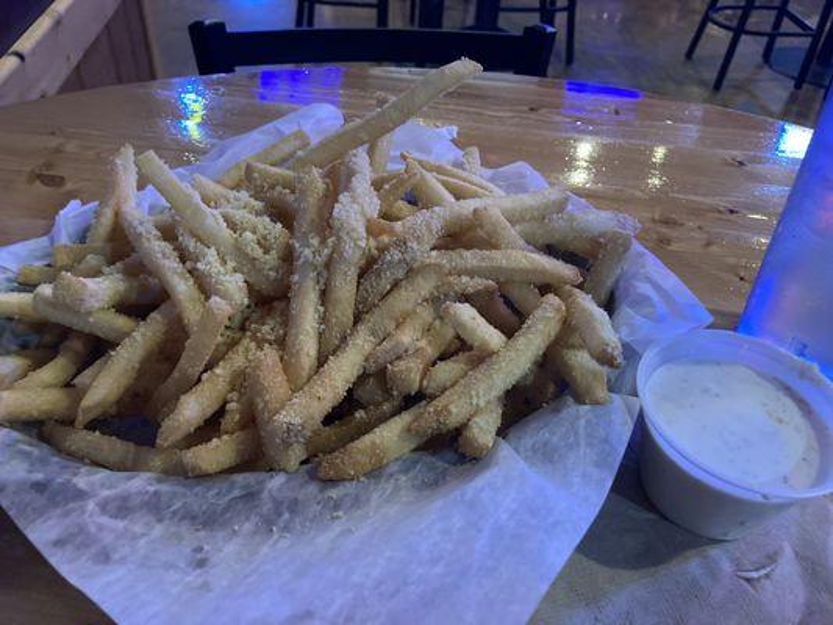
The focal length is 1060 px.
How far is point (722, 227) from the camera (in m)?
0.477
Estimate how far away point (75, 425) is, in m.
0.333
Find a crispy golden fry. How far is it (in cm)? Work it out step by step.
Location: (307, 278)
Edges: (299, 388), (313, 169)
Size in the image = √((313 − 299)² + (388 − 169)²) = 219 px
Physical size ≈ 7.1 cm
Depth = focal length × physical size ÷ size in the image = 1060 × 7.1 ÷ 219 = 34.4 cm
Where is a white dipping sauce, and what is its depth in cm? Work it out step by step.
Location: (735, 424)
Edges: (650, 377), (818, 469)
Size in the image = √((818 − 650)² + (469 − 377)²) = 192 px
Physical size ≈ 6.0 cm
Depth = focal length × physical size ÷ size in the image = 1060 × 6.0 ÷ 192 = 33.1 cm
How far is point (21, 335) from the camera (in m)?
0.375
